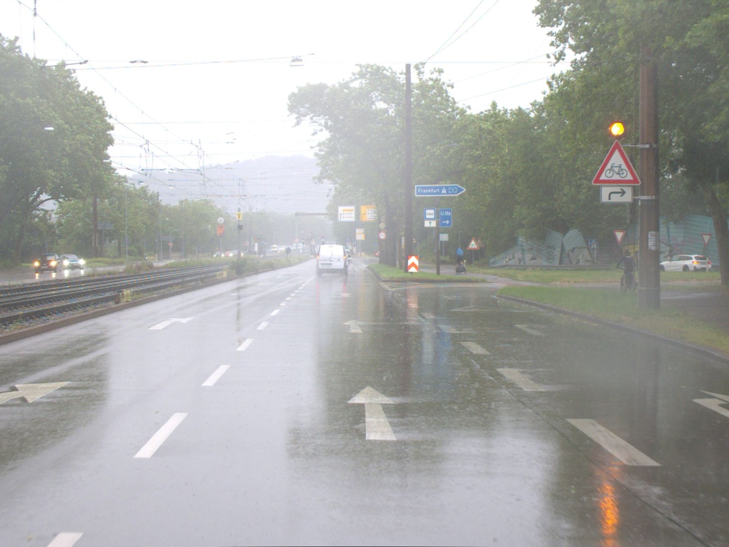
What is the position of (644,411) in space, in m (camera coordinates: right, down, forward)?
(6.53, 3.21, 36.54)

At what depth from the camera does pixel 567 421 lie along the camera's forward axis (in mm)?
36915

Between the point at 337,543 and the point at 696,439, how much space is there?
95.1 ft

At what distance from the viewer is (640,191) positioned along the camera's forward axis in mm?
36425

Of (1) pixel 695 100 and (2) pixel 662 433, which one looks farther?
(1) pixel 695 100

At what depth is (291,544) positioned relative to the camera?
325 inches

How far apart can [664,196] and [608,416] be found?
207 inches

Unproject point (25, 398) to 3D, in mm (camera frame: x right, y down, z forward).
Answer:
(-3440, 1262, 15825)

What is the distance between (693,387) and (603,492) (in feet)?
10.6

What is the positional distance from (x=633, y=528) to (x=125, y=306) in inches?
503

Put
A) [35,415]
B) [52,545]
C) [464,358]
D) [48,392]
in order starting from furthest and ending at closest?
[464,358] > [48,392] > [35,415] > [52,545]

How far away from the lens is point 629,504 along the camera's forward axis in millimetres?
36496

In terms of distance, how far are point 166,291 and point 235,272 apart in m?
22.6

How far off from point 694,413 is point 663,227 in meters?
4.30

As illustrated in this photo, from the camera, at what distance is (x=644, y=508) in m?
36.3

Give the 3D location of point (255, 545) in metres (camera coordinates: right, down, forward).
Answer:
(-0.58, 1.44, 8.30)

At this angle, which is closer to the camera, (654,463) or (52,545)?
(52,545)

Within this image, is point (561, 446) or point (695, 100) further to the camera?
point (695, 100)

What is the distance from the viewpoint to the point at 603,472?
120 feet

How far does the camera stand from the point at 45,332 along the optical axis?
84.5ft

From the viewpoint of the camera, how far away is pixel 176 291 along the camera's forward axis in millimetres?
45791

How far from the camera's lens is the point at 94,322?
30.5 m

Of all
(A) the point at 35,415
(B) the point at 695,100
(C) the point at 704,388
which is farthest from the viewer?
(B) the point at 695,100
